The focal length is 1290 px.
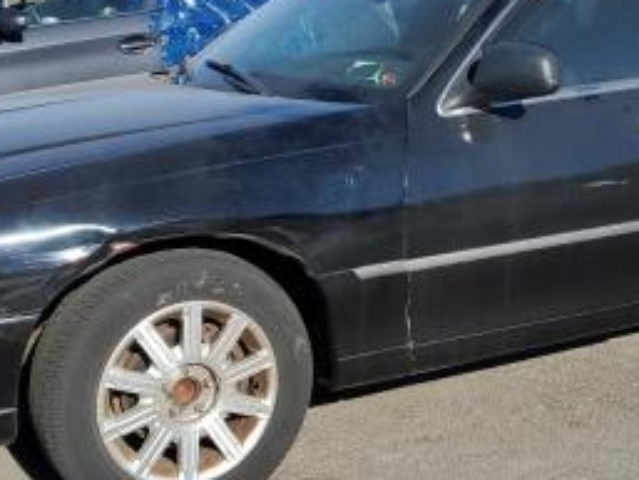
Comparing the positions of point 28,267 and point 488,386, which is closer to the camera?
point 28,267

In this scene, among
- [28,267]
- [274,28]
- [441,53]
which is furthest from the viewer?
[274,28]

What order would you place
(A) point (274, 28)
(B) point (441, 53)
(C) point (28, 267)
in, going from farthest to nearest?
(A) point (274, 28)
(B) point (441, 53)
(C) point (28, 267)

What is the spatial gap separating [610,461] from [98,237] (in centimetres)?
168

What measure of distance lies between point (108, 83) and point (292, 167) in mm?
1334

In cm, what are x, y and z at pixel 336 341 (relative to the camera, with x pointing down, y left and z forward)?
(30, -5, 380)

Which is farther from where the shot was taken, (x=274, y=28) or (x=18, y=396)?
(x=274, y=28)

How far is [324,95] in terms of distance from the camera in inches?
160

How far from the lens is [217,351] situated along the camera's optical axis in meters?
3.60

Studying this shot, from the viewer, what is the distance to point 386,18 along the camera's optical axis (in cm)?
435

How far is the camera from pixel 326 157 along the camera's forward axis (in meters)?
3.74

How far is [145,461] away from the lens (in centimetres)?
358

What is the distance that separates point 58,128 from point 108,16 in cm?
460

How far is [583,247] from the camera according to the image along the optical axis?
4066mm

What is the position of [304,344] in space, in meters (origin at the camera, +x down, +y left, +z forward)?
(0.30, 0.04, 3.72)

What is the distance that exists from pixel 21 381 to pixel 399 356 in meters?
1.10

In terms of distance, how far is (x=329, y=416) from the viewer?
443cm

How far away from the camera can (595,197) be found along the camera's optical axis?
4067 mm

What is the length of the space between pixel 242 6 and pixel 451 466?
5488 mm

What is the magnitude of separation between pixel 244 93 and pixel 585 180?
1146mm

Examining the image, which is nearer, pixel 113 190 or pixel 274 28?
pixel 113 190

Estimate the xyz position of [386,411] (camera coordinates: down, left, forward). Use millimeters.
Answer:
(587, -232, 4438)

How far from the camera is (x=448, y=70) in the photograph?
3.96 m
